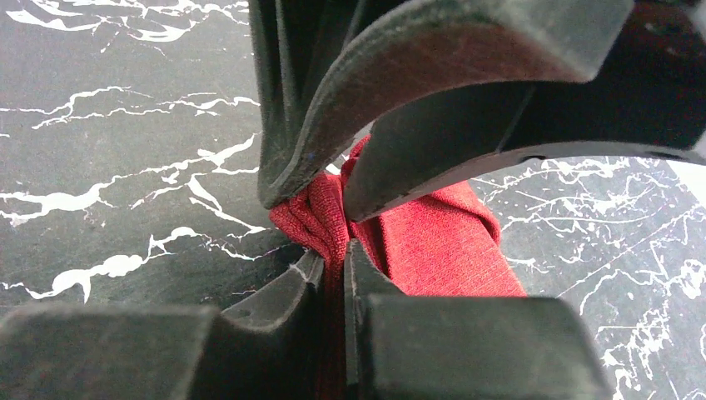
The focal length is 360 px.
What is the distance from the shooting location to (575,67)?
0.141 ft

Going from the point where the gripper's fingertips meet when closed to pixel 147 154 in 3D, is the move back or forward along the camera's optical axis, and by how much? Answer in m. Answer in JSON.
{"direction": "forward", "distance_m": 0.019}

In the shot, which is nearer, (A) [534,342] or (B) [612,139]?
(A) [534,342]

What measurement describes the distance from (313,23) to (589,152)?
8.0 cm

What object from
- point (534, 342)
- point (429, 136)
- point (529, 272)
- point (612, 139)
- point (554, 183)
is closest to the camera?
point (534, 342)

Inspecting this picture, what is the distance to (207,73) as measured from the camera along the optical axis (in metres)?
0.21

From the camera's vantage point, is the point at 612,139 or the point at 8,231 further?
the point at 8,231

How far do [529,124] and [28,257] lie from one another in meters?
0.17

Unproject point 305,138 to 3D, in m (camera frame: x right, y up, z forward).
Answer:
(-0.012, 0.017, 0.092)

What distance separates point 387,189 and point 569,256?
0.21 m

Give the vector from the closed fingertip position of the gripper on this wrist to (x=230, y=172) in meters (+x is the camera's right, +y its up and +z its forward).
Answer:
(-0.055, 0.034, 0.033)

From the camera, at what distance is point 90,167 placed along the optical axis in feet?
0.51

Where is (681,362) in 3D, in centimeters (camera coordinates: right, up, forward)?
(24.6, -11.9, 26.9)

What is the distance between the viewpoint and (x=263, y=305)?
0.08m

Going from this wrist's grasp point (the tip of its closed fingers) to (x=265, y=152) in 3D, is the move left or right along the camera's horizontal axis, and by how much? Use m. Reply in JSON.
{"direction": "left", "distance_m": 0.023}

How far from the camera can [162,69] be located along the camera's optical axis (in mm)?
195

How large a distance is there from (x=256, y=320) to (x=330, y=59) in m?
0.07

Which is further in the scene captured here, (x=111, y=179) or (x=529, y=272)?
(x=529, y=272)

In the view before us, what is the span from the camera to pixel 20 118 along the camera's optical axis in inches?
5.96

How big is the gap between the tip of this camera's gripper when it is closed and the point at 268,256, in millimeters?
38

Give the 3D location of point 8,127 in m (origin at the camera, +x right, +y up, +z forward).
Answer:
(-0.143, 0.032, 0.148)

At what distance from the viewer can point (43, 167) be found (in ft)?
0.48

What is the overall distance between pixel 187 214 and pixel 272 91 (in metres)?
0.08

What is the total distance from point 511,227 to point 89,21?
28.7cm

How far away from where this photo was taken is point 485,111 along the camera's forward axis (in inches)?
4.18

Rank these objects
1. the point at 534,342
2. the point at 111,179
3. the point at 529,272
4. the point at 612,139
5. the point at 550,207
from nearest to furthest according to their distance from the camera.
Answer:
the point at 534,342
the point at 612,139
the point at 111,179
the point at 529,272
the point at 550,207

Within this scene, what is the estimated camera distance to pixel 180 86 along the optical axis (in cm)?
19.5
